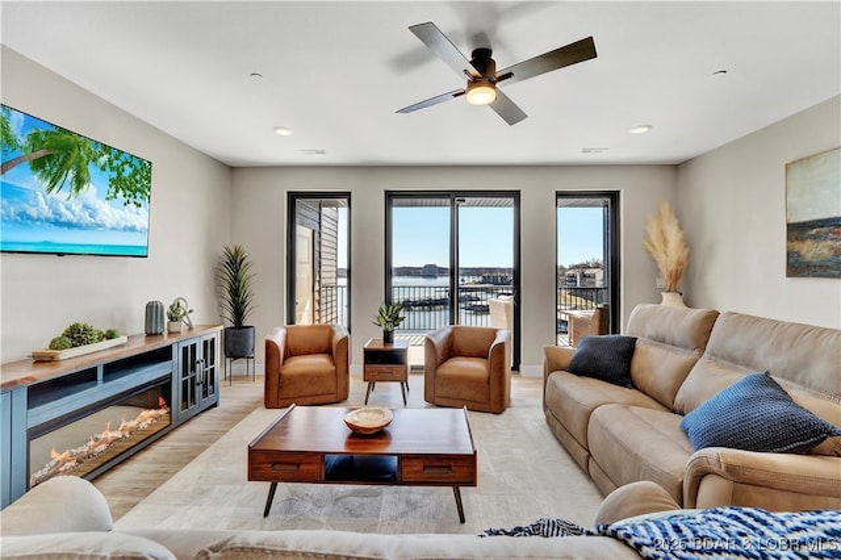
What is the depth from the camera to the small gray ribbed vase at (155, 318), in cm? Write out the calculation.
Edge pixels: (155, 300), (154, 335)
Real size parallel to the image plane ≈ 29.1 cm
Apparent size = √((155 - 154)² + (335 - 300)²) = 35 px
Focal length ≈ 380 px
Distance from the camera = focal length × real size / apparent size = 380 × 29.1 / 35 = 315.9 cm
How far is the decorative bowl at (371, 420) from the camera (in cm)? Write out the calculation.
Edge pixels: (343, 420), (392, 420)
Real size parallel to the image plane ≈ 28.4 cm
Apparent size = 392 - 343 = 49 px
Distance from the camera = focal length × real size / apparent size = 380 × 28.4 / 49 = 220.2 cm
